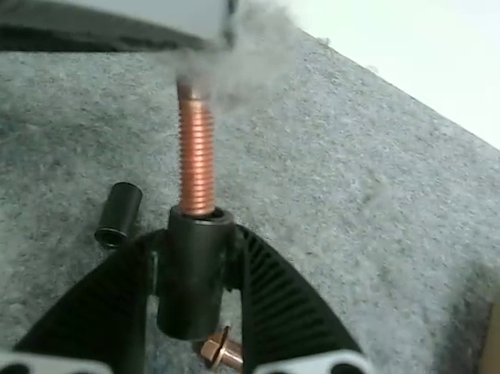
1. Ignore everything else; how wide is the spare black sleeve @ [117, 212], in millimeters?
That'd be about 18 millimeters.
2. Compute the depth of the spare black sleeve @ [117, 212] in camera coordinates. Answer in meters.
It's 0.211 meters away.
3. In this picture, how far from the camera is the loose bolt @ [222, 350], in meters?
Maybe 0.176 meters.
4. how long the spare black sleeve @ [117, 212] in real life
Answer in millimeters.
It comes to about 37 millimeters.
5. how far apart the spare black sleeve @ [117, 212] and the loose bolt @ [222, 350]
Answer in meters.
Looks like 0.084 meters.
